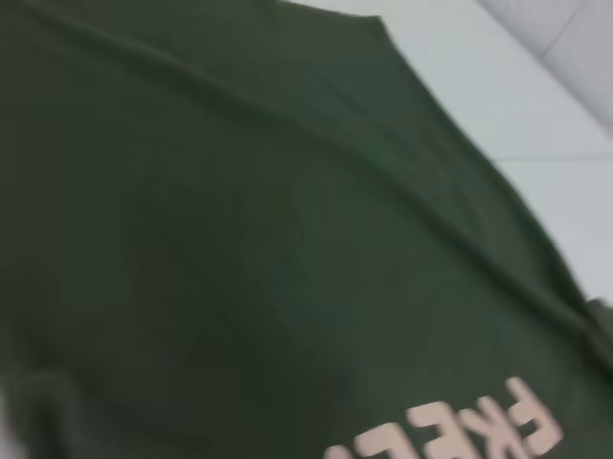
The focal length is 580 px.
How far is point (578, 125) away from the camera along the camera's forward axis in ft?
2.521

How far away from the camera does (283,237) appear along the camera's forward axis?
38.4cm

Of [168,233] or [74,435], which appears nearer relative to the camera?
[74,435]

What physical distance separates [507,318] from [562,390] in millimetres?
58

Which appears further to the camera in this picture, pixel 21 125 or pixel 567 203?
pixel 567 203

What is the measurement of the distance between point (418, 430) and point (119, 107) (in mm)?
283

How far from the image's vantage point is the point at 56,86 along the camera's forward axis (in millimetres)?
391

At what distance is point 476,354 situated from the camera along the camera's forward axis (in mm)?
387

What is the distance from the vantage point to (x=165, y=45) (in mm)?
477

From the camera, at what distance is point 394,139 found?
53.3 cm

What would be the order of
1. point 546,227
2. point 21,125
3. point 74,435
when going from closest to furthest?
point 74,435
point 21,125
point 546,227

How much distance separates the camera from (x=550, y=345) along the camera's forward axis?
1.363 feet

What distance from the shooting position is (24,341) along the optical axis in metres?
0.263

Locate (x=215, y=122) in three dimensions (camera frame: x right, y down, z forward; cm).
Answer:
(-6.3, -8.3, 43.7)

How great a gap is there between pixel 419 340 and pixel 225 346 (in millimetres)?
132

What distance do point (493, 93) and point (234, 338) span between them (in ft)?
1.767

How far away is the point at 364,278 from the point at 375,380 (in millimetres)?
76

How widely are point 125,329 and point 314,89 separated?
0.317 m

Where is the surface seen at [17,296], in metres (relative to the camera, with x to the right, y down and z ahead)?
(-0.133, 0.030, 0.278)

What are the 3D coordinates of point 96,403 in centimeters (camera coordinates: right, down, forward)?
(-8.9, 7.4, 25.7)

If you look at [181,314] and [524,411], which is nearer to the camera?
[181,314]

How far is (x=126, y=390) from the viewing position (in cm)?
27.0

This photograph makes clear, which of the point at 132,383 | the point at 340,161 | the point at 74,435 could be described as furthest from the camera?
the point at 340,161
